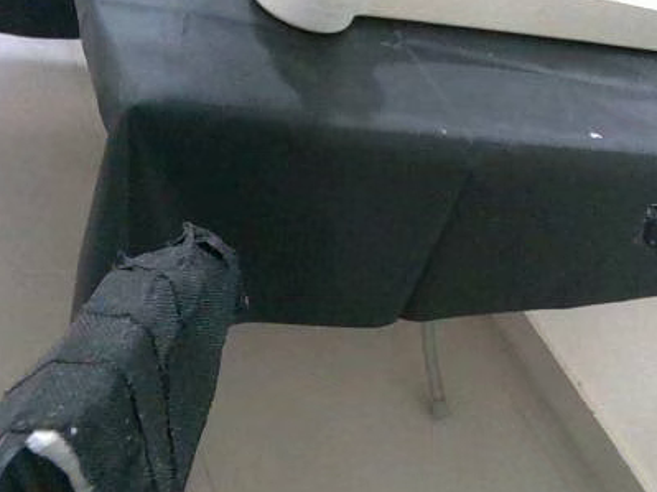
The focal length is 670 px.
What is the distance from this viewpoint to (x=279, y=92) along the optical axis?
256 millimetres

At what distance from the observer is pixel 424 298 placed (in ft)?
1.09

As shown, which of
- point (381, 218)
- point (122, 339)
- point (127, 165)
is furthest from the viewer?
point (381, 218)

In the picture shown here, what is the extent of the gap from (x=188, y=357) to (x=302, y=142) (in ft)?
0.57

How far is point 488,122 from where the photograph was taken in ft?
0.99

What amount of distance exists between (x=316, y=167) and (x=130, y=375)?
0.635 ft

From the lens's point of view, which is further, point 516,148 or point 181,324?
point 516,148

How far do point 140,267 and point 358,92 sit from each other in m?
0.20

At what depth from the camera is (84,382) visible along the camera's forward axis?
68mm

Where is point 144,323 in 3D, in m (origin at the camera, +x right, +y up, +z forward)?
(-0.020, -0.008, 0.076)

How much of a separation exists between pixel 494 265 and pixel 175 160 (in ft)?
0.57

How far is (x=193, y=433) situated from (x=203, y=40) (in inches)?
8.07

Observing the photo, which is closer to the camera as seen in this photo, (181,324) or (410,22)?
(181,324)

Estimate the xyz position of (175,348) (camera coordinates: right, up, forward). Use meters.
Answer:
(-0.017, -0.011, 0.080)

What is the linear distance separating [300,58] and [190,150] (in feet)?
0.23

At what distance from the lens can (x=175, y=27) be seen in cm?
26.0

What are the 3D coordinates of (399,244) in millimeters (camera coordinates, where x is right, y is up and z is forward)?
(32, 1, 298)

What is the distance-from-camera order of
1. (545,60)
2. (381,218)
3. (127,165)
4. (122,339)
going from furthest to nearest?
(545,60), (381,218), (127,165), (122,339)

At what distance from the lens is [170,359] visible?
0.08 metres

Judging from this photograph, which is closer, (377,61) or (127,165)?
(127,165)

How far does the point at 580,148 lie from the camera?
0.32 meters

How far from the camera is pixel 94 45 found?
243 millimetres

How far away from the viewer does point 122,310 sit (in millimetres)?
77
